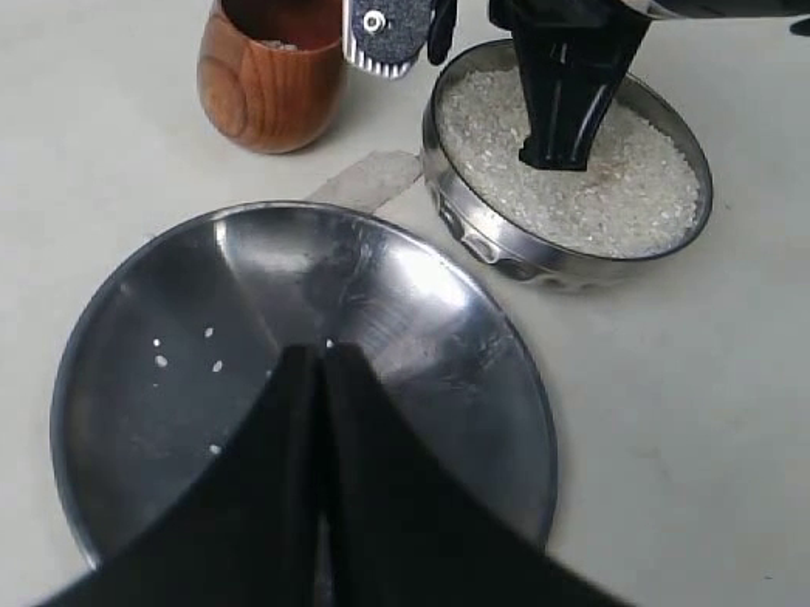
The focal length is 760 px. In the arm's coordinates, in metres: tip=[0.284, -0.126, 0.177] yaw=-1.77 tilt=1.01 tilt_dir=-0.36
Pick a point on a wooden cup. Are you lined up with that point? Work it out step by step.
Wooden cup: pixel (268, 96)
Going straight down, the gripper lands at: (182, 602)
Offset right in the picture ~ 0.015 m
Offset up in the picture ~ 0.203 m
Picture right, in the arm's axes = (cos(yaw), sin(yaw)) = (cos(-1.77), sin(-1.77)) = (-0.198, -0.980)
Picture up, in the arm's axes = (-sin(yaw), cos(yaw)) = (0.980, -0.198)
Move = offset right * picture right + offset up * picture up = 0.015 * (-0.198, -0.980) + 0.203 * (0.980, -0.198) = (0.196, -0.055) m
Goal = tip + move = (0.284, -0.126) + (0.196, -0.055) = (0.480, -0.181) m
Length of the move = sqrt(0.196**2 + (-0.055)**2) = 0.204 m
Lined up (within 0.02 m)? 0.204 >= 0.02, so no
